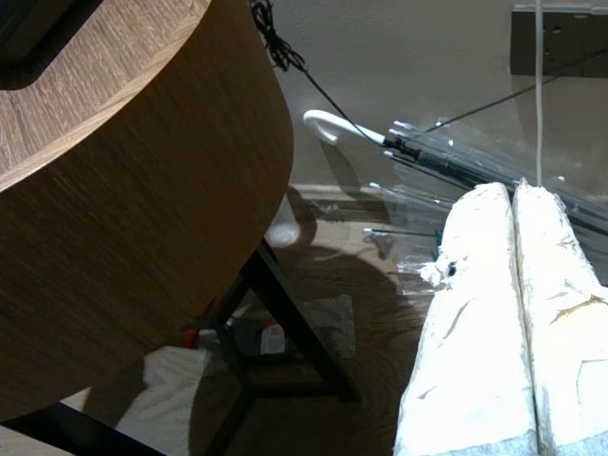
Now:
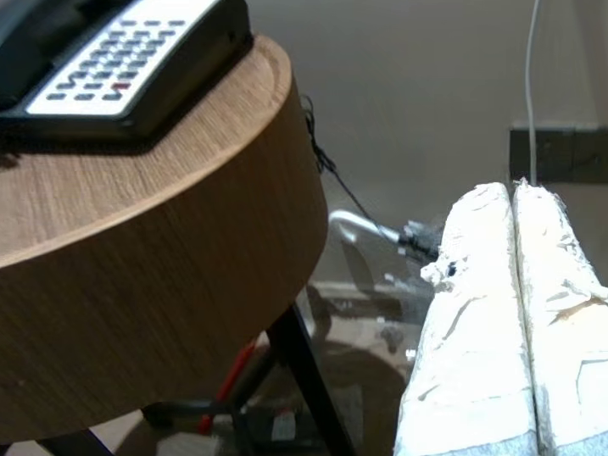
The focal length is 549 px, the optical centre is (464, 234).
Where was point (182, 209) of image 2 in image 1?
[77, 172]
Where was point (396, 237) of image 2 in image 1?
[381, 139]
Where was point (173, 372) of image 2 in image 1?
[113, 352]
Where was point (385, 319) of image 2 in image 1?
[374, 223]
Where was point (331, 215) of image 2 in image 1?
[304, 117]
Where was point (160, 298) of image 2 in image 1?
[73, 280]
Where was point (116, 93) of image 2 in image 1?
out of view
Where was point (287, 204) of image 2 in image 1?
[231, 140]
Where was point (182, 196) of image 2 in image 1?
[73, 155]
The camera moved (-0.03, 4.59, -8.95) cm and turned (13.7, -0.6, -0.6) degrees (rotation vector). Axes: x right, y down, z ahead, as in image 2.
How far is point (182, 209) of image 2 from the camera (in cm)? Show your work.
Same point in image 1: (77, 172)
Lens distortion: small
Corrected for the turn = (77, 172) rotated by (-13.7, 0.6, 0.6) degrees = (85, 300)
Disparity in x = 85 - 182 = -97 px
Pixels from centre = 85 - 464 = -379 px
Depth = (focal length × move right - pixels from centre × move ahead) / disparity = (549 × (-0.03) - (-379) × (-8.95)) / (-97) = (-16.47 - 3392.05) / (-97) = -3408.52 / (-97) = 35.1 cm
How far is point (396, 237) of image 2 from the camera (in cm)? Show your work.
Same point in image 1: (381, 139)
Lens distortion: small
Corrected for the turn = (381, 139) rotated by (-13.7, 0.6, 0.6) degrees = (388, 270)
Disparity in y = 270 - 237 = 33 px
Pixels from centre = 270 - 234 = 36 px
Depth = (focal length × move down - pixels from centre × move ahead) / disparity = (549 × 4.59 - 36 × (-8.95)) / 33 = (2519.91 - (-322.2)) / 33 = 2842.11 / 33 = 86.1 cm
